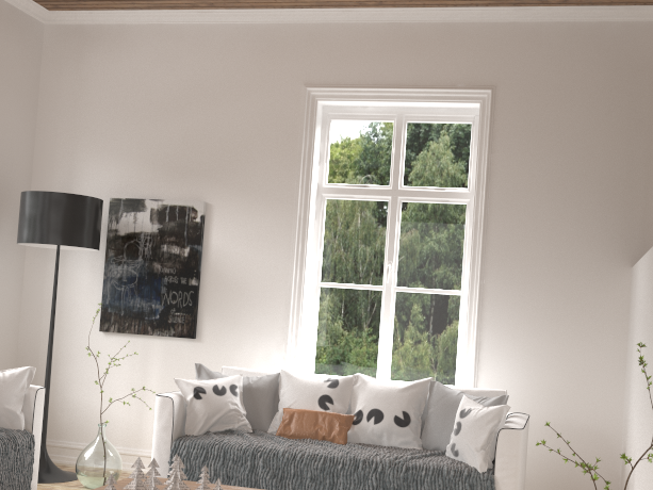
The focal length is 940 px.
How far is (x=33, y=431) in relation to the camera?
16.3ft

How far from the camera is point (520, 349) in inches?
225

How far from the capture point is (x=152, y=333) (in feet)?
20.6

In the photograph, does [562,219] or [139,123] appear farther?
[139,123]

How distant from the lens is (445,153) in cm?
615

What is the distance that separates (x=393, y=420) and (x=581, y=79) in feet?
7.85

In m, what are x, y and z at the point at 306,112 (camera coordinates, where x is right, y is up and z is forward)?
(-0.13, 0.86, 6.19)

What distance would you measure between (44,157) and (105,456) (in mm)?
2242

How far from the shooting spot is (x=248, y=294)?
6.17 metres

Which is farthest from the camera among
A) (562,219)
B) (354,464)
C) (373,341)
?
(373,341)

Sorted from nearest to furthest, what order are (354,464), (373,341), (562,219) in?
(354,464), (562,219), (373,341)

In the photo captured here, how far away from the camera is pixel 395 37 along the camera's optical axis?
6084 millimetres

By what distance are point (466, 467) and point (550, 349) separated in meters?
1.31

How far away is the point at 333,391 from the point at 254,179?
1660mm

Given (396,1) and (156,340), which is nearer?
(396,1)

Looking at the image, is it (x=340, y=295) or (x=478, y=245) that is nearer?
(x=478, y=245)

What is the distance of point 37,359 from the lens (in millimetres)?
6507

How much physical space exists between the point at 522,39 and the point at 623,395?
226 cm

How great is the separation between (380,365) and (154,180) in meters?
1.96

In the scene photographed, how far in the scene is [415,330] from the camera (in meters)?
6.08

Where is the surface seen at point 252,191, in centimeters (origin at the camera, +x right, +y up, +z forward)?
(-48, 35, 623)

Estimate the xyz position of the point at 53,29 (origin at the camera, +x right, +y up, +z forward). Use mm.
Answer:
(-1904, 1504, 6703)

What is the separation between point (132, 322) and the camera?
6317mm
